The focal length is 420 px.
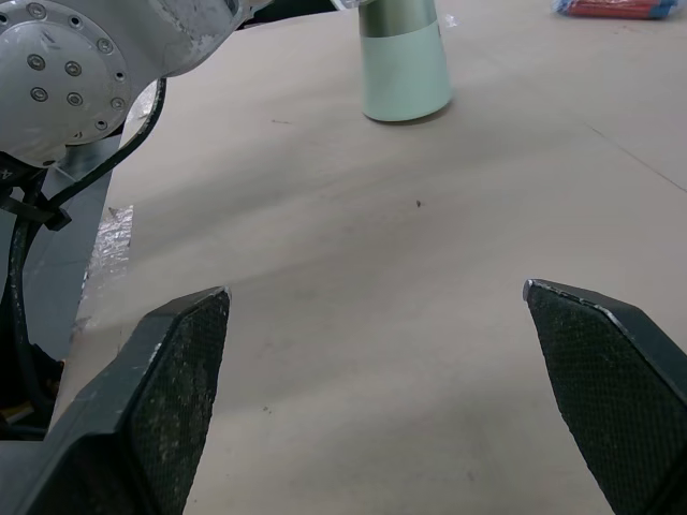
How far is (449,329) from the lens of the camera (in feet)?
0.677

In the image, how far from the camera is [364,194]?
0.292 meters

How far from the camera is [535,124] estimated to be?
0.335 meters

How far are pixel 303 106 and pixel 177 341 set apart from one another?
0.367m

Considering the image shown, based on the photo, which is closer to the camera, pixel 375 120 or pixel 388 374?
pixel 388 374

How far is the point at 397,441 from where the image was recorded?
0.563 feet

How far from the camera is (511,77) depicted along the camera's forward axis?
0.399 meters

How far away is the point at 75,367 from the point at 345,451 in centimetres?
14.8

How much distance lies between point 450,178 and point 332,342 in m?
0.153

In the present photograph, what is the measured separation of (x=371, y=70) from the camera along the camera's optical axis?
0.337 metres

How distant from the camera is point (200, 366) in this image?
7.9cm

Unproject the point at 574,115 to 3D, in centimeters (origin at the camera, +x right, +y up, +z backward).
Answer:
(18.7, 11.6, -33.9)

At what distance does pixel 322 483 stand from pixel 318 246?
5.35 inches

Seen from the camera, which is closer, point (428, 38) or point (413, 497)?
point (413, 497)

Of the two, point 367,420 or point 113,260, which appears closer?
point 367,420

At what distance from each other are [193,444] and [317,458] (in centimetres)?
10.8

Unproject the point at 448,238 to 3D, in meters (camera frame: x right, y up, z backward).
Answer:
(0.062, 0.012, -0.252)

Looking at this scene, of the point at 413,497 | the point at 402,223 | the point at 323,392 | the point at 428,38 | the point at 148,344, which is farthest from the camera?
the point at 428,38

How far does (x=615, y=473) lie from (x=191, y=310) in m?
0.077

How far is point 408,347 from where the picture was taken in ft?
0.663

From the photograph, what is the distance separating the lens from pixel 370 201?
0.286m

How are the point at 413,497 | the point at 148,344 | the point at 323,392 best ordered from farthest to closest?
1. the point at 323,392
2. the point at 413,497
3. the point at 148,344

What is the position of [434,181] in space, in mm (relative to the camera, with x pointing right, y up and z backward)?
(62, 53, -295)
